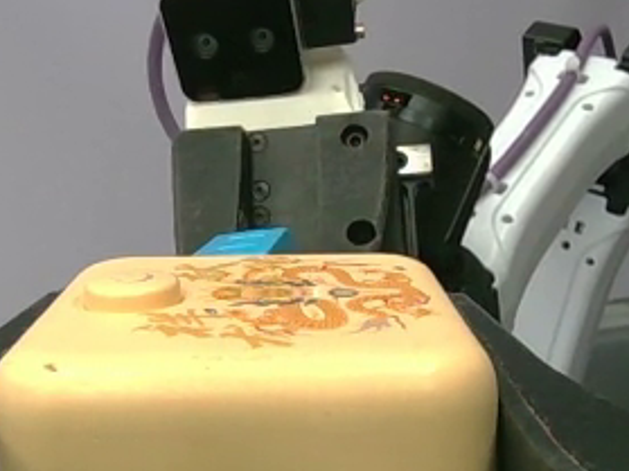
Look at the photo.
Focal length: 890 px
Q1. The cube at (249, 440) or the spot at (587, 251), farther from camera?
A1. the spot at (587, 251)

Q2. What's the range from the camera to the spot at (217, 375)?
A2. 9 centimeters

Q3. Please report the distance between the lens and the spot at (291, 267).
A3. 13 centimeters

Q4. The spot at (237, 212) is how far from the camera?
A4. 24 centimeters

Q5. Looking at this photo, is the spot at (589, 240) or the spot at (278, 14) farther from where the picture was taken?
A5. the spot at (589, 240)

